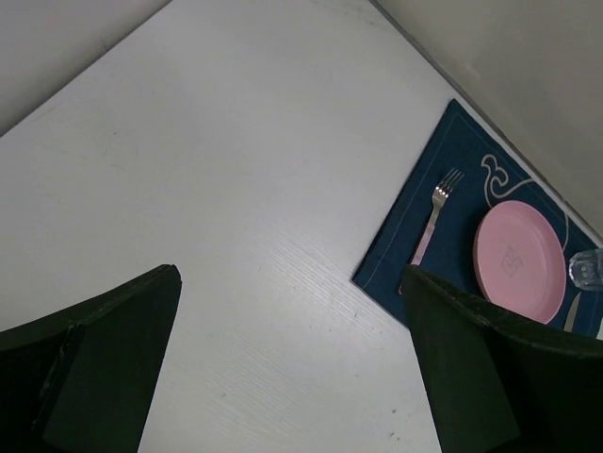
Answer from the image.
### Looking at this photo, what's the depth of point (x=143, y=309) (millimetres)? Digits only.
116

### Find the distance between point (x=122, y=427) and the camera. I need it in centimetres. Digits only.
10.3

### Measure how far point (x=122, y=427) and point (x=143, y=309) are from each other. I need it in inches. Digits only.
1.3

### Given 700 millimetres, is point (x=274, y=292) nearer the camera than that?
yes

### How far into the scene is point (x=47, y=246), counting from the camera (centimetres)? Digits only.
35.2

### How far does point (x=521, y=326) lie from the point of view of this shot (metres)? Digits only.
0.084

